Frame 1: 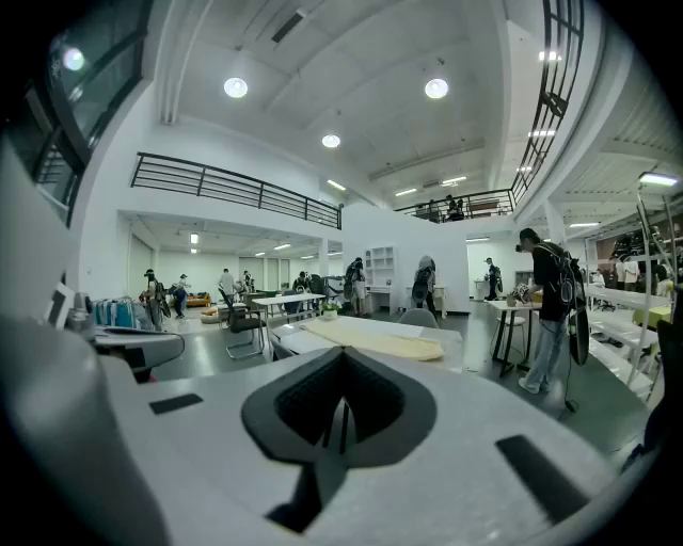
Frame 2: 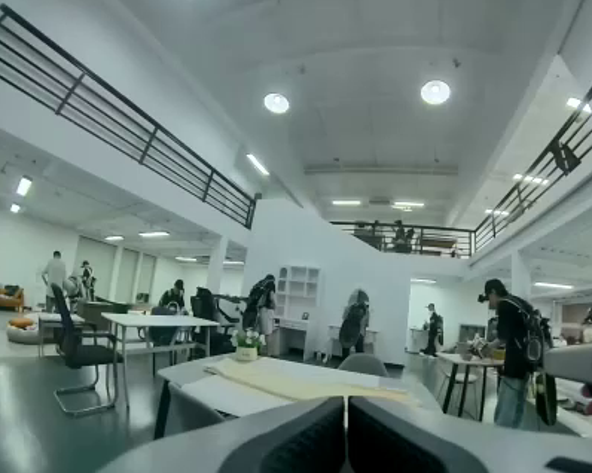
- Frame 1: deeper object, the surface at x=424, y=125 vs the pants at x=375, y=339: The surface at x=424, y=125
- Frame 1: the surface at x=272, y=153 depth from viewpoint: 4.3 meters
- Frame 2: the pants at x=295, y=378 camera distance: 0.9 meters
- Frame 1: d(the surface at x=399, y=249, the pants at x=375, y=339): 4.1 meters
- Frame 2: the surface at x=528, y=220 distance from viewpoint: 2.2 meters
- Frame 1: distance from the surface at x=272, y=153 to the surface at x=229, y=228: 2.8 meters
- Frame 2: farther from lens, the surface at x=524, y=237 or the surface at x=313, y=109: The surface at x=313, y=109
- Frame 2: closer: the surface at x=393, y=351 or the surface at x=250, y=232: The surface at x=393, y=351
